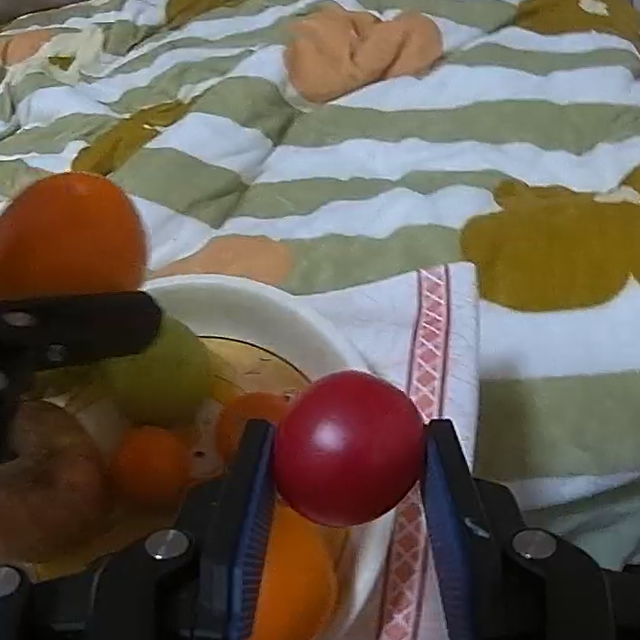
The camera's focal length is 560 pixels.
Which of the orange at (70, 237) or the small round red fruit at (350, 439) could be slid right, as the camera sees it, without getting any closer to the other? the small round red fruit
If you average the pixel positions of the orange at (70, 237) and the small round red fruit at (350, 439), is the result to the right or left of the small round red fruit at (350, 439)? left
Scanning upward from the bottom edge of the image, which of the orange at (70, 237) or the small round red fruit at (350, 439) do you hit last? the orange
